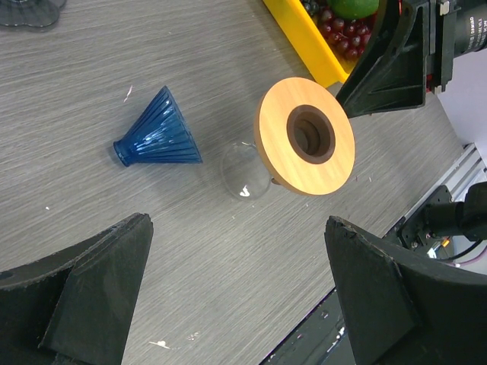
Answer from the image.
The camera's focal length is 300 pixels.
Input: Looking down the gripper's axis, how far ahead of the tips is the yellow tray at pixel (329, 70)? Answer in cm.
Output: 36.5 cm.
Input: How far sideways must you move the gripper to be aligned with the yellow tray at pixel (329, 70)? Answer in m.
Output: 0.143 m to the right.
